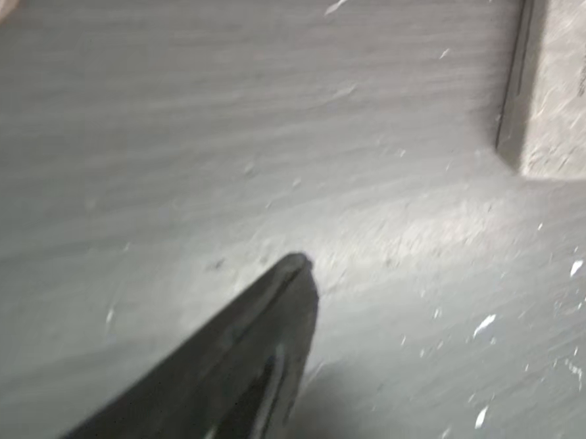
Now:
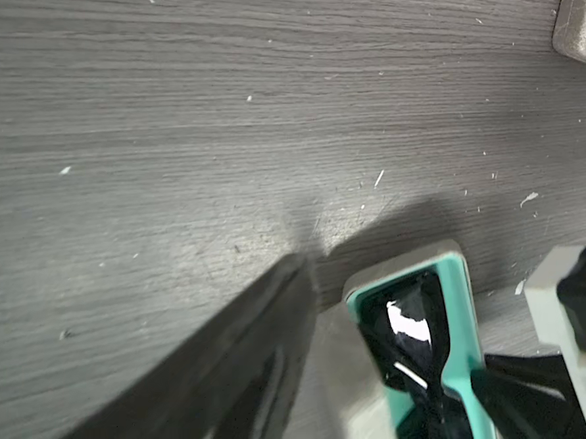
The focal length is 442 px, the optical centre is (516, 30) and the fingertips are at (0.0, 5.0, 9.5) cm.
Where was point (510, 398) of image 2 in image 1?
out of view
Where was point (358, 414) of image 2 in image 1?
out of view
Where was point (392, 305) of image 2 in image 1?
out of view
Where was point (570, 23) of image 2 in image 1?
[512, 139]
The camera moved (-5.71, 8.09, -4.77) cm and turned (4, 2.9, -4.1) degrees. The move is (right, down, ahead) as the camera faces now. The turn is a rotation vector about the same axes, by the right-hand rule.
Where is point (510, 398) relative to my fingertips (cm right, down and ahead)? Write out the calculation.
In image 1: out of view, so can't triangulate
Estimated depth ≈ 23.1 cm
Right of the camera ≈ -0.4 cm
Down from the camera ≈ 18.1 cm
Offset = (right, down, depth) − fingertips = (-0.4, 18.1, 23.1) − (0.0, 5.0, 9.5) = (-0.4, 13.1, 13.6) cm
Between the fingers? no
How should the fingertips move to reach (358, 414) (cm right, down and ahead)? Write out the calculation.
In image 1: out of view, so can't triangulate
Estimated depth ≈ 20.9 cm
Right of the camera ≈ -7.5 cm
Down from the camera ≈ 17.1 cm
Offset = (right, down, depth) − fingertips = (-7.5, 17.1, 20.9) − (0.0, 5.0, 9.5) = (-7.5, 12.1, 11.4) cm
Between the fingers? no
